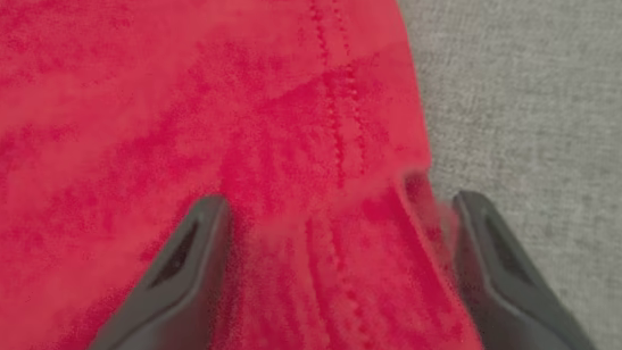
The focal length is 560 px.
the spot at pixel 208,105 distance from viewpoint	5 inches
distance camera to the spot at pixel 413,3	5 inches
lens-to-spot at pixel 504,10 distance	5 inches
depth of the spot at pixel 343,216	4 inches
